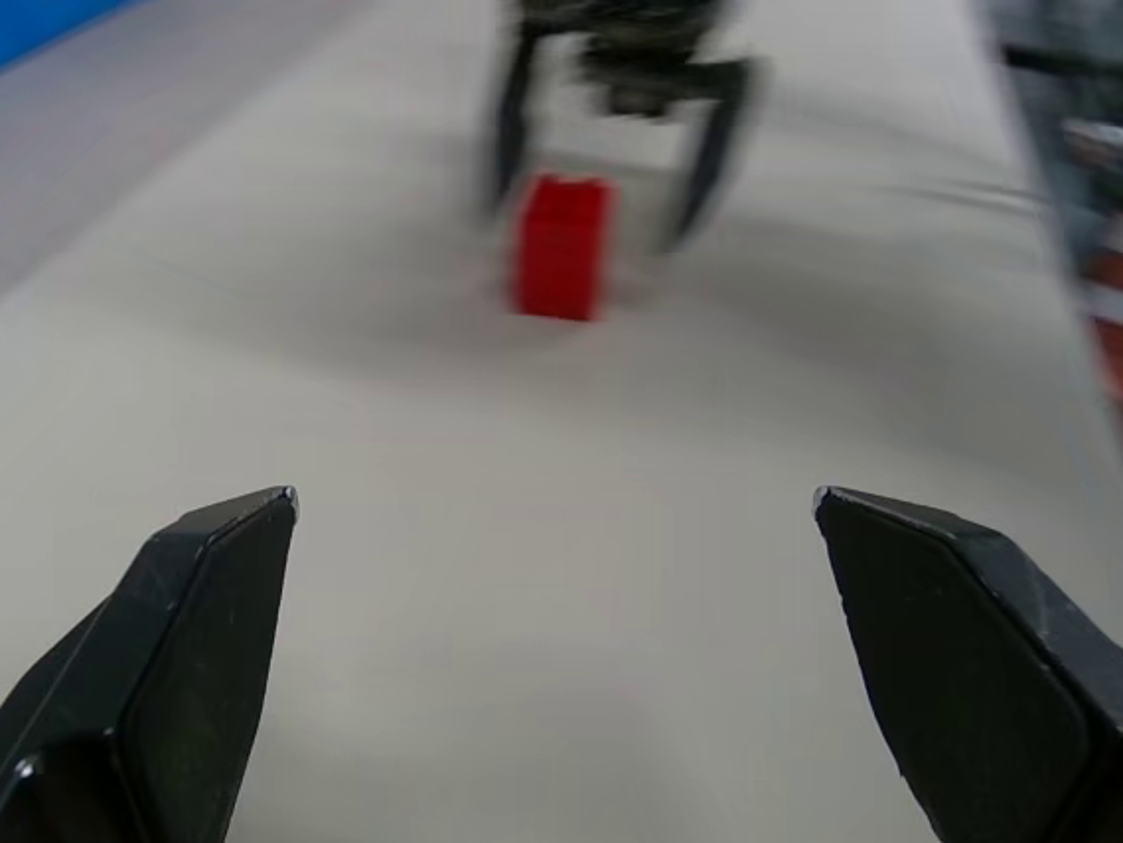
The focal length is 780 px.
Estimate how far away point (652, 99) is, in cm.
29.5
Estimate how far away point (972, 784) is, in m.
0.072
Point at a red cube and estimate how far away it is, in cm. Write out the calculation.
Position in the image: (559, 255)
Endpoints: (552, 315), (567, 182)
Size in the image = √((567 - 552)² + (315 - 182)²) = 134 px
Physical size ≈ 4.5 cm
Distance from the camera = focal length × physical size / size in the image = 780 × 4.5 / 134 = 26.2 cm
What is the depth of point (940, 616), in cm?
7.6
